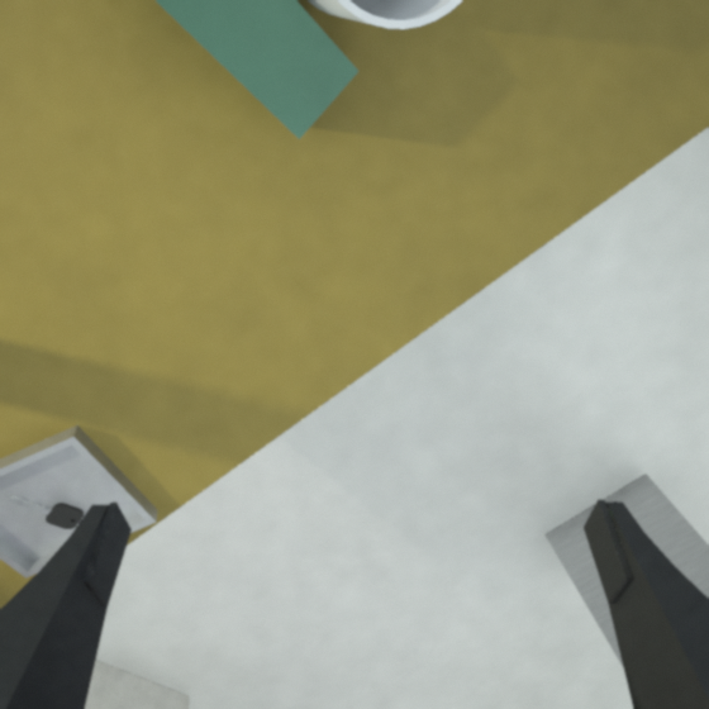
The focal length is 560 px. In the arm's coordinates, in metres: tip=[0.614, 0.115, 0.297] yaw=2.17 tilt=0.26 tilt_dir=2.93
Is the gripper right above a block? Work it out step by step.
Block: pixel (270, 53)
Going straight down, the gripper lands at: (267, 164)
Offset right in the picture: about 0.004 m
Offset up in the picture: about 0.065 m
Picture right, in the arm's axes = (cos(yaw), sin(yaw)) = (cos(2.17), sin(2.17)) = (-0.564, 0.826)
Picture up, in the arm's axes = (-sin(yaw), cos(yaw)) = (-0.826, -0.564)
Move = offset right * picture right + offset up * picture up = 0.004 * (-0.564, 0.826) + 0.065 * (-0.826, -0.564) = (-0.056, -0.033) m
Target = tip + move = (0.614, 0.115) + (-0.056, -0.033) = (0.558, 0.082) m
Length of the move = sqrt((-0.056)^2 + (-0.033)^2) = 0.065 m
Lined up (within 0.02 m)? 0.065 >= 0.02, so no
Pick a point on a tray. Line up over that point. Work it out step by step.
Tray: pixel (56, 481)
Going straight down, the gripper lands at: (267, 164)
Offset right in the picture: about -0.192 m
Offset up in the picture: about -0.238 m
Picture right, in the arm's axes = (cos(yaw), sin(yaw)) = (cos(2.17), sin(2.17)) = (-0.564, 0.826)
Picture up, in the arm's axes = (-sin(yaw), cos(yaw)) = (-0.826, -0.564)
Move = offset right * picture right + offset up * picture up = -0.192 * (-0.564, 0.826) + (-0.238) * (-0.826, -0.564) = (0.305, -0.024) m
Target = tip + move = (0.614, 0.115) + (0.305, -0.024) = (0.919, 0.091) m
Length of the move = sqrt(0.305^2 + (-0.024)^2) = 0.306 m
Lined up before moving (within 0.02 m)? 0.306 >= 0.02, so no
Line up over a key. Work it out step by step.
Key: pixel (55, 514)
Going straight down, the gripper lands at: (267, 164)
Offset right in the picture: about -0.202 m
Offset up in the picture: about -0.271 m
Picture right, in the arm's axes = (cos(yaw), sin(yaw)) = (cos(2.17), sin(2.17)) = (-0.564, 0.826)
Picture up, in the arm's axes = (-sin(yaw), cos(yaw)) = (-0.826, -0.564)
Move = offset right * picture right + offset up * picture up = -0.202 * (-0.564, 0.826) + (-0.271) * (-0.826, -0.564) = (0.338, -0.014) m
Target = tip + move = (0.614, 0.115) + (0.338, -0.014) = (0.952, 0.101) m
Length of the move = sqrt(0.338^2 + (-0.014)^2) = 0.338 m
Lined up before moving (within 0.02 m)? 0.338 >= 0.02, so no
